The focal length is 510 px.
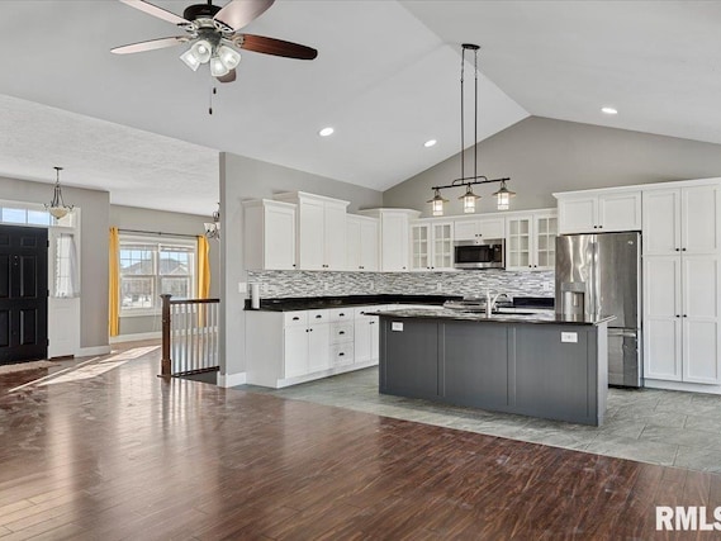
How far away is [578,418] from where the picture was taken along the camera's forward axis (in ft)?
14.4

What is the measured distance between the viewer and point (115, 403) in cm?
484

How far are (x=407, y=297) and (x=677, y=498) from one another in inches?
240

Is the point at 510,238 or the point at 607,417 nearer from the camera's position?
the point at 607,417

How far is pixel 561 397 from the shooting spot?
4.46 metres

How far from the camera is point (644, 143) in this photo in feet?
21.3

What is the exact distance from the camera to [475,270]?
7.95 meters

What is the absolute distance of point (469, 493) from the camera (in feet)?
9.20

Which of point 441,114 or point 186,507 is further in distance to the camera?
point 441,114

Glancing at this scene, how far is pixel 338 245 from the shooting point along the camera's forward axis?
7.34 metres

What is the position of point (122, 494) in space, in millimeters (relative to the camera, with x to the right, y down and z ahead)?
(-1286, 1210, 2746)

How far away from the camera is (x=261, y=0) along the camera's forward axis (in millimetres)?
2581

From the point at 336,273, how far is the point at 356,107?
2903mm

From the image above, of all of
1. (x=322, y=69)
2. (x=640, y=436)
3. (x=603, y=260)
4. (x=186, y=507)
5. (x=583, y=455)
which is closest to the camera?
(x=186, y=507)

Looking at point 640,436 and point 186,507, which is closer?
point 186,507

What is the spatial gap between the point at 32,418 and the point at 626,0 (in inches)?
212

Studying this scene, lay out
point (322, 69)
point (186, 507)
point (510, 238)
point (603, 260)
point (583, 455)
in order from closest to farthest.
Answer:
point (186, 507) → point (583, 455) → point (322, 69) → point (603, 260) → point (510, 238)

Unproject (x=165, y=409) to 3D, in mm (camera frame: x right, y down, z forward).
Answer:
(-1757, 1254, 4586)

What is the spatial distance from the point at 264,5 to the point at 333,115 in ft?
11.6

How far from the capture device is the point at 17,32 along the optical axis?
3665 mm

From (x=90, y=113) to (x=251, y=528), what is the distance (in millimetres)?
4219

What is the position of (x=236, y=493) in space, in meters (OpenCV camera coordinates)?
(-0.68, 1.21, 2.78)

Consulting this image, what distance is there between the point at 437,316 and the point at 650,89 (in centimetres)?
289
